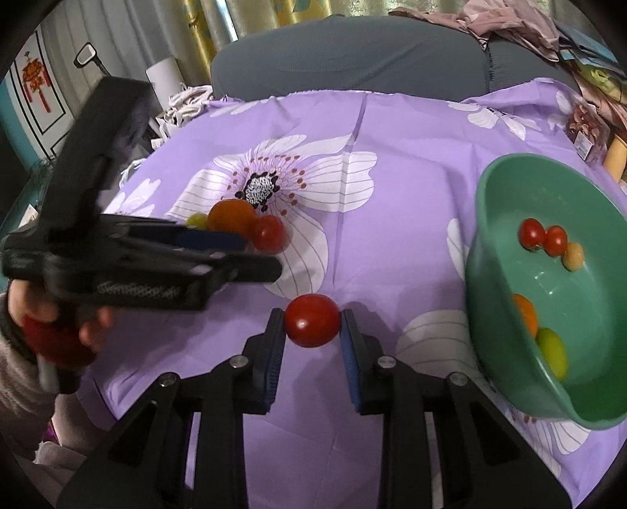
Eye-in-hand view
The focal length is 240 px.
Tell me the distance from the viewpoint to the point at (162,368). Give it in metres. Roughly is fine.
Estimated at 0.14 metres.
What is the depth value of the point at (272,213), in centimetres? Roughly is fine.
Looks like 23 centimetres.
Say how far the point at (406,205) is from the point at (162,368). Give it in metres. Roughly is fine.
Looks like 0.23 metres.
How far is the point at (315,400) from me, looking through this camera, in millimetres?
Close to 122 millimetres.
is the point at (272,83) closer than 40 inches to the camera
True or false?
true
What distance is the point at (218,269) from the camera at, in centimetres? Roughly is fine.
Roughly 11 centimetres from the viewpoint.
